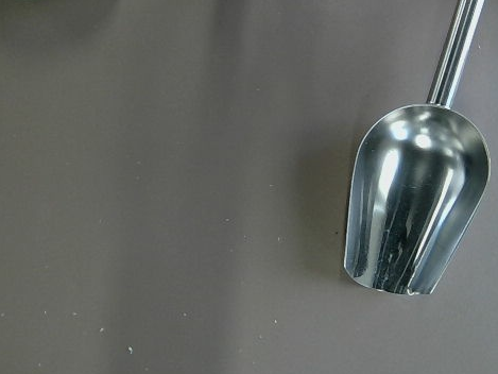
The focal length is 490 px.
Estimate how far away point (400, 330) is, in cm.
38.5
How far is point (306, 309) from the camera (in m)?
0.384
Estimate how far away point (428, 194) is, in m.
0.365
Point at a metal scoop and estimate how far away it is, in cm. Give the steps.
Position in the image: (423, 160)
Edge pixels: (384, 117), (488, 159)
Size in the image = √((488 - 384)² + (159 - 117)²) = 112 px
Actual size ≈ 8.0 cm
Depth = focal length × actual size / size in the image = 490 × 8.0 / 112 = 35.0 cm
